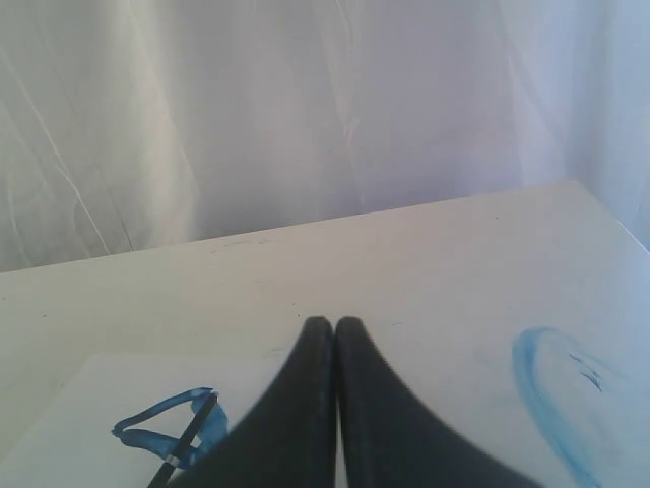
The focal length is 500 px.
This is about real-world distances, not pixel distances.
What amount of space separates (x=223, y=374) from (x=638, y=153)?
2.042 feet

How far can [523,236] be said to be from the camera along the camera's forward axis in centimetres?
61.8

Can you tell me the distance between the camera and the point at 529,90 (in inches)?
26.79

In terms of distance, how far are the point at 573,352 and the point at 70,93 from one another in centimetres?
74.3

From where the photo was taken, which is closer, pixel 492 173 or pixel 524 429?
pixel 524 429

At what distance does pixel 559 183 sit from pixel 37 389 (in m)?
0.707

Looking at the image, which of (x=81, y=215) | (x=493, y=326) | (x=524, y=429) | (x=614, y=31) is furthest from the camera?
(x=81, y=215)

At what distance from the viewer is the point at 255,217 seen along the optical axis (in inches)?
32.16

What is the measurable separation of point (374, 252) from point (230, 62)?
1.081ft

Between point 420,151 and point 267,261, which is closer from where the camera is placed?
point 267,261

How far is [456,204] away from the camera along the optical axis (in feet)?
2.369

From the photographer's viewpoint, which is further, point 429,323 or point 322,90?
point 322,90

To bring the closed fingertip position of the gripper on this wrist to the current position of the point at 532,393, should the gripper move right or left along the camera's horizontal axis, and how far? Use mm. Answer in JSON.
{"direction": "right", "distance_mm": 170}

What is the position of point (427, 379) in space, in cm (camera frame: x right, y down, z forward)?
(9.2, 14.1, 45.1)

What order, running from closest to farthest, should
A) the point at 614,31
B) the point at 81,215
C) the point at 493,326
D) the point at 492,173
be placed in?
the point at 493,326 < the point at 614,31 < the point at 492,173 < the point at 81,215

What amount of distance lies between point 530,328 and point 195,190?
54.1 centimetres

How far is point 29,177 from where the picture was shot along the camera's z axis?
2.739ft

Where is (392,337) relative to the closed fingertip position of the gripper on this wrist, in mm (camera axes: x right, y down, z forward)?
(68, 82, 387)

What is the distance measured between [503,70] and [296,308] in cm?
41.6

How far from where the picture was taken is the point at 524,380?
429 millimetres

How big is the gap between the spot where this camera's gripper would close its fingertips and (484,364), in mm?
374

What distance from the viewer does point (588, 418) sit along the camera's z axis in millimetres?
387

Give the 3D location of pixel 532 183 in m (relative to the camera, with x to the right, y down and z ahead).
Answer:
(0.308, -0.057, 0.744)

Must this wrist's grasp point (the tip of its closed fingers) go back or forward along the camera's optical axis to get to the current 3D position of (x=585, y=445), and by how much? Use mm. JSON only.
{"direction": "forward", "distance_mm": 248}

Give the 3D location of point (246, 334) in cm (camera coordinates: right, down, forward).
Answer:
(-8.6, 12.5, 55.6)

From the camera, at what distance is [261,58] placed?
2.266 feet

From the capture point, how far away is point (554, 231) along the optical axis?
2.020 feet
